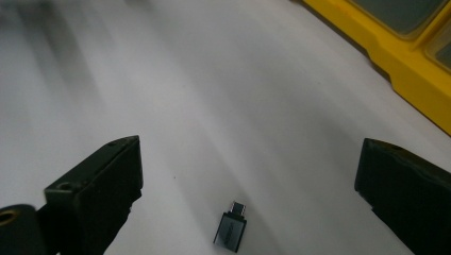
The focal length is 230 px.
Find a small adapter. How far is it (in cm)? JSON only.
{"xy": [232, 225], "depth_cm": 13.2}
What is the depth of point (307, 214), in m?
0.138
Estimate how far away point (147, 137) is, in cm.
17.0
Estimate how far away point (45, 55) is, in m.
0.215
